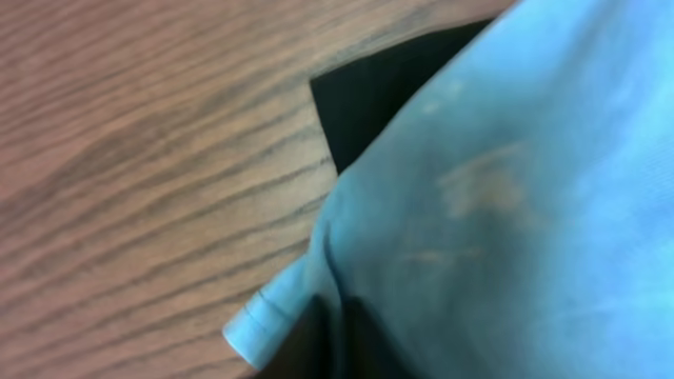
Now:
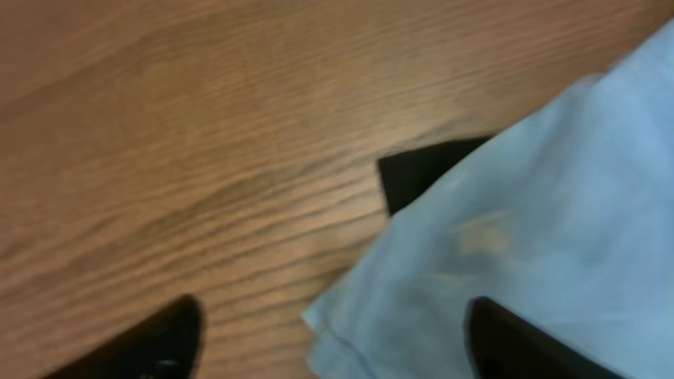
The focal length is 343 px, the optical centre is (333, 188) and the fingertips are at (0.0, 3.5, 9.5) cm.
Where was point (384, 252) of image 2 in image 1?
[332, 226]
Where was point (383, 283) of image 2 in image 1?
[336, 272]
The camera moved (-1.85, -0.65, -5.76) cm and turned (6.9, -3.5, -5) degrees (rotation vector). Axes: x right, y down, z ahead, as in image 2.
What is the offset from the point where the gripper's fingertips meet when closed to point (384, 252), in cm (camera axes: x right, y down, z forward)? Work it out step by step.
Match in image 1: (332, 226)
Lens distortion: small
Without the rotation = (332, 226) rotated by (-6.9, 3.5, 5) degrees = (348, 269)
Parallax in x = 348 - 384 = -36 px
Pixels from centre = 348 - 333 = 15 px
Depth = (focal length * move right - pixels from centre * move ahead) / parallax = (343 * (-1.85) - 15 * (-5.76)) / (-36) = (-634.55 - (-86.4)) / (-36) = -548.15 / (-36) = 15.2 cm
Right of the camera = (x - centre x) * depth / focal length = (384 - 333) * 15.2 / 343 = 2.3 cm
Down from the camera = (y - centre y) * depth / focal length = (252 - 188) * 15.2 / 343 = 2.8 cm
From the fingertips = (right, down, depth) - fingertips = (2.3, 2.8, 15.2) - (0.0, 3.5, 9.5) = (2.3, -0.7, 5.7) cm
Between the fingers? no
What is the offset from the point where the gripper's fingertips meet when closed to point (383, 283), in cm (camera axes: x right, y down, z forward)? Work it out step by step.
Match in image 1: (336, 272)
Lens distortion: small
Without the rotation = (336, 272) rotated by (-6.9, 3.5, 5) degrees = (348, 318)
Parallax in x = 348 - 383 = -35 px
Pixels from centre = 348 - 333 = 15 px
Depth = (focal length * move right - pixels from centre * move ahead) / parallax = (343 * (-1.85) - 15 * (-5.76)) / (-35) = (-634.55 - (-86.4)) / (-35) = -548.15 / (-35) = 15.7 cm
Right of the camera = (x - centre x) * depth / focal length = (383 - 333) * 15.7 / 343 = 2.3 cm
Down from the camera = (y - centre y) * depth / focal length = (283 - 188) * 15.7 / 343 = 4.3 cm
From the fingertips = (right, down, depth) - fingertips = (2.3, 4.3, 15.7) - (0.0, 3.5, 9.5) = (2.3, 0.8, 6.2) cm
Between the fingers? no
